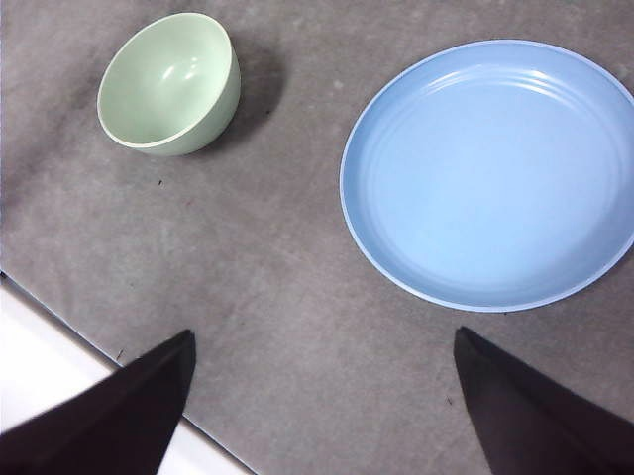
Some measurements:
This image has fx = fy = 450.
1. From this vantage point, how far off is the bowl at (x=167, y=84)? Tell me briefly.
0.436 m, roughly.
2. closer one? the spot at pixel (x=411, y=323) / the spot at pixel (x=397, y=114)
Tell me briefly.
The nearer one is the spot at pixel (x=411, y=323).
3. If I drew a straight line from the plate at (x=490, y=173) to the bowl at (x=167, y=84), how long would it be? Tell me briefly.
My estimate is 0.312 m.
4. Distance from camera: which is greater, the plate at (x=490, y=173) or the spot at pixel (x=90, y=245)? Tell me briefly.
I think the spot at pixel (x=90, y=245).
